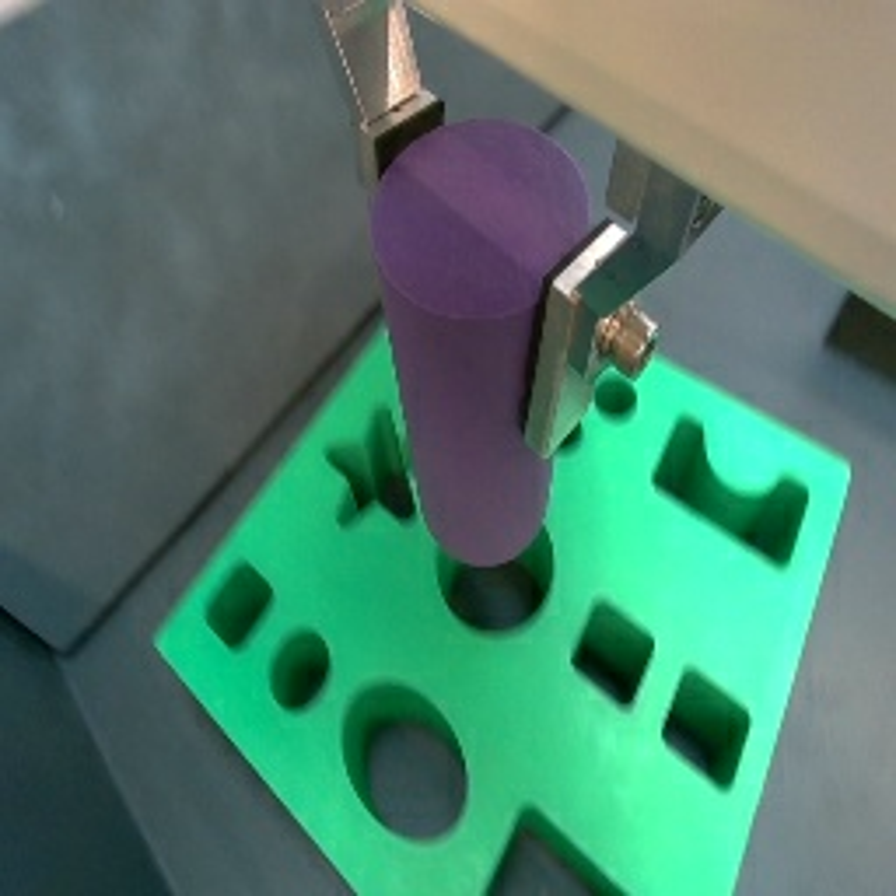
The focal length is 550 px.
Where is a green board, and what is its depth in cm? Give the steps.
Pixel: (624, 715)
Edges: (221, 544), (786, 706)
Apparent size = √((786 - 221)² + (706 - 544)²) = 588 px
True size ≈ 25.1 cm
Distance = focal length × true size / apparent size = 550 × 25.1 / 588 = 23.5 cm
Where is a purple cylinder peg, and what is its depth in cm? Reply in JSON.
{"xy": [467, 225], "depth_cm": 12.1}
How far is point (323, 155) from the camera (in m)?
0.369
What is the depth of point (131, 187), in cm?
31.0
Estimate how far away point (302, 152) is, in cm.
36.1
